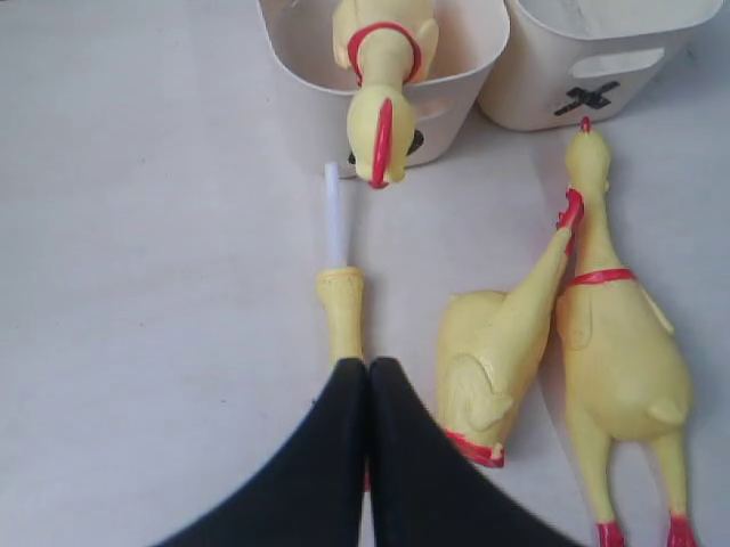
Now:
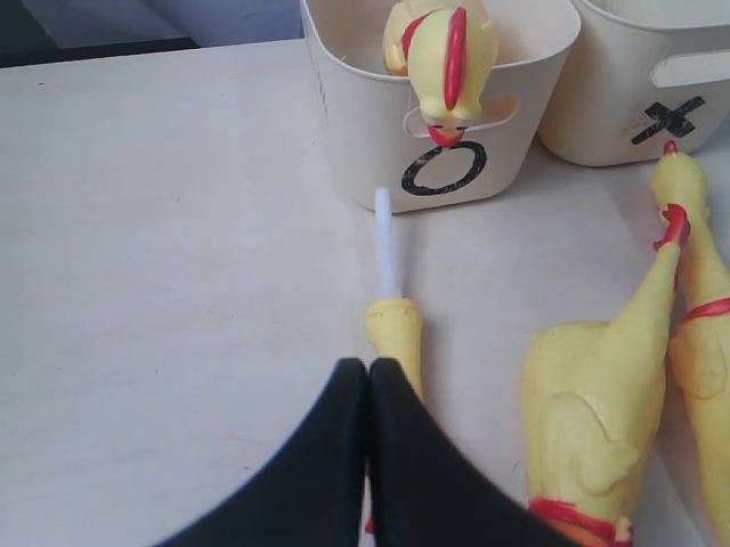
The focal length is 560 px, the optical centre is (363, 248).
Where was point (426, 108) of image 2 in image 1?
[360, 171]
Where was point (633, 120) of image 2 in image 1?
[556, 99]
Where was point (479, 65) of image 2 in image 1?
[402, 143]
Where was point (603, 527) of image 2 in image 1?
[483, 450]
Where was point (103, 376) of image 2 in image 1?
[99, 329]
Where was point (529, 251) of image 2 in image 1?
[458, 213]
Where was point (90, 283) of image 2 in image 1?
[76, 243]
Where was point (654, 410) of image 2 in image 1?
[531, 365]
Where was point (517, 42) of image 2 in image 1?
[458, 23]
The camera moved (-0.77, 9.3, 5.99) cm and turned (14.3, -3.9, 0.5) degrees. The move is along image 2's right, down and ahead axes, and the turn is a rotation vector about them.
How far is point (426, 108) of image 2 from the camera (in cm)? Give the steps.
Same point in image 1: (360, 171)
Lens distortion: small
With the camera's turn undone = (360, 171) rotated by (-14.3, 3.9, -0.5) degrees = (398, 311)
Parallax in y = 311 − 108 = 203 px
Pixels from centre = 311 − 248 = 63 px
Depth = (focal length × move down − pixels from centre × move ahead) / parallax = (560 × 9.3 − 63 × 5.99) / 203 = (5208 − 377.37) / 203 = 4830.63 / 203 = 23.8 cm
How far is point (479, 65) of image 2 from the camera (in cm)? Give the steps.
Same point in image 1: (402, 143)
Lens distortion: small
With the camera's turn undone = (402, 143) rotated by (-14.3, 3.9, -0.5) degrees = (440, 283)
Parallax in y = 283 − 65 = 218 px
Pixels from centre = 283 − 248 = 35 px
Depth = (focal length × move down − pixels from centre × move ahead) / parallax = (560 × 9.3 − 35 × 5.99) / 218 = (5208 − 209.65) / 218 = 4998.35 / 218 = 22.9 cm
